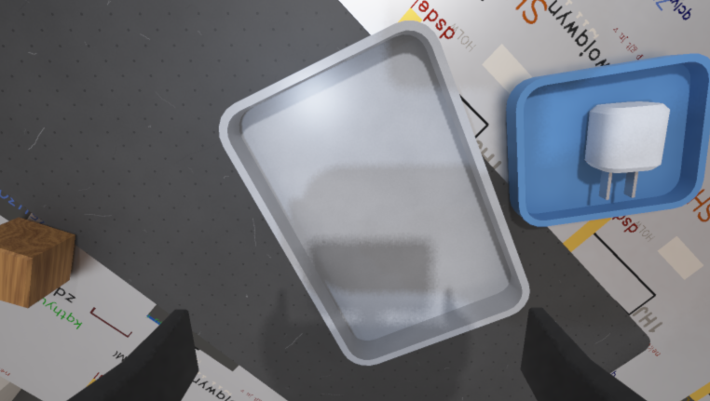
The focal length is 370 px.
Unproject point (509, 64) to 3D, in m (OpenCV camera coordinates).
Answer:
(0.078, -0.068, 0.185)

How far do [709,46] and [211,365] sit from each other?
13.20 inches

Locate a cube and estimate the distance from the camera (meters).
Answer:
(20, 261), 0.194 meters

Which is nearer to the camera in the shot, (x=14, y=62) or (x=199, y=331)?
(x=14, y=62)

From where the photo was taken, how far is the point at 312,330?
23.9 centimetres

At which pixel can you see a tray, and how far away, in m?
(379, 194), 0.206 m

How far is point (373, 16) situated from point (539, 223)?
0.136m

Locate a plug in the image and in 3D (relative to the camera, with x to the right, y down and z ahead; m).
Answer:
(625,140), at (0.123, -0.027, 0.166)

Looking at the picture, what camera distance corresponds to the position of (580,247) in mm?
215

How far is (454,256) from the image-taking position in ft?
0.709

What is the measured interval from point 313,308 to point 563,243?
15.5 cm

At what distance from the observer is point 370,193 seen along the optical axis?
206 millimetres

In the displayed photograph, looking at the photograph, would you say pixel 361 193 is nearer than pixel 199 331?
Yes

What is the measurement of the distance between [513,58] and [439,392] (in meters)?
0.214

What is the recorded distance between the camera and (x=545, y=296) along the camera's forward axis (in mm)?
226

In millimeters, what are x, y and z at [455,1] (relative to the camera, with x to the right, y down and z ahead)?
(48, -95, 178)

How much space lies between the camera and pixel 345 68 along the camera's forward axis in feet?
0.610

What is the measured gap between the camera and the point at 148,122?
20.1 centimetres

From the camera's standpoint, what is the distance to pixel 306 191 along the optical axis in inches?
8.14
